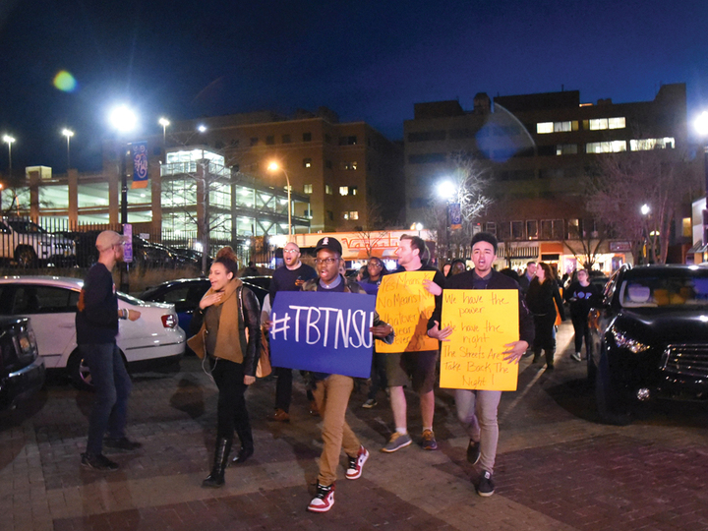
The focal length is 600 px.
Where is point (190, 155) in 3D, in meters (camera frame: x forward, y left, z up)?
(46.13, 12.52, 8.38)

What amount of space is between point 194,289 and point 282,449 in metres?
6.23

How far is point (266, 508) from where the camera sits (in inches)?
177

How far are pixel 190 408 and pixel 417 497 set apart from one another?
4.09m

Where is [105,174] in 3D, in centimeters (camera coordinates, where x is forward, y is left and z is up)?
(4681, 1925, 705)

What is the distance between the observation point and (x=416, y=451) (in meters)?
5.88

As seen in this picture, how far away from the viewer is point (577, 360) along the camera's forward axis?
39.6ft

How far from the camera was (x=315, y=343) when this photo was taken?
15.3ft

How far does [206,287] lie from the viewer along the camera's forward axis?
11.4m

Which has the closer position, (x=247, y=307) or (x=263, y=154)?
(x=247, y=307)

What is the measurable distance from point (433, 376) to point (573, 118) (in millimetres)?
67481

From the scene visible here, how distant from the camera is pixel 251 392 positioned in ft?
29.2

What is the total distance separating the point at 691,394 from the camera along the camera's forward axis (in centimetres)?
603

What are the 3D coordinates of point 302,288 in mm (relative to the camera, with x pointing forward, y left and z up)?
(5115, 438, -196)

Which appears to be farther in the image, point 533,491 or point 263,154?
point 263,154

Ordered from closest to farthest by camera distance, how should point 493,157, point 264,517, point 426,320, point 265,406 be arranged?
point 264,517 → point 426,320 → point 265,406 → point 493,157

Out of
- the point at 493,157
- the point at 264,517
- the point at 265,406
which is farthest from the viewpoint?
the point at 493,157

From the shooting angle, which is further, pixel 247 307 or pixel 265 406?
pixel 265 406

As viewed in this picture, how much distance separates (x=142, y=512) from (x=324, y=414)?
1508 mm

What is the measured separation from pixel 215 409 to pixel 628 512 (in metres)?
5.08

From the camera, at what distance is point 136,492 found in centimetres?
488

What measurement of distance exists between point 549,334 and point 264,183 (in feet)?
148

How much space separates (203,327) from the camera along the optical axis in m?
4.99
